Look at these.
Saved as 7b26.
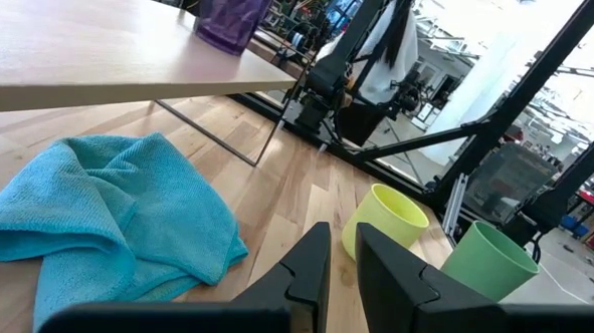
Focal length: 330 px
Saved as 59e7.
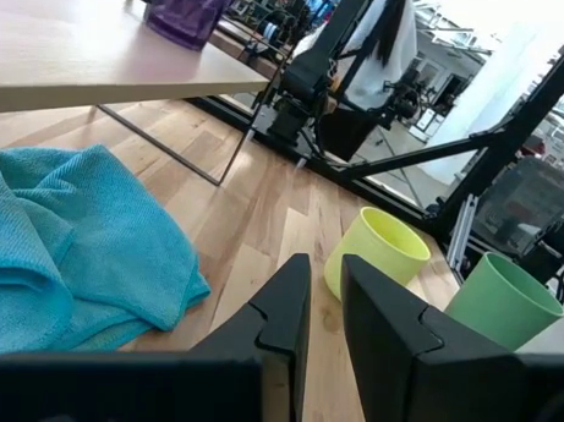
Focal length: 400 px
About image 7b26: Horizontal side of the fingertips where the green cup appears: right
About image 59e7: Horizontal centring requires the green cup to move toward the left.
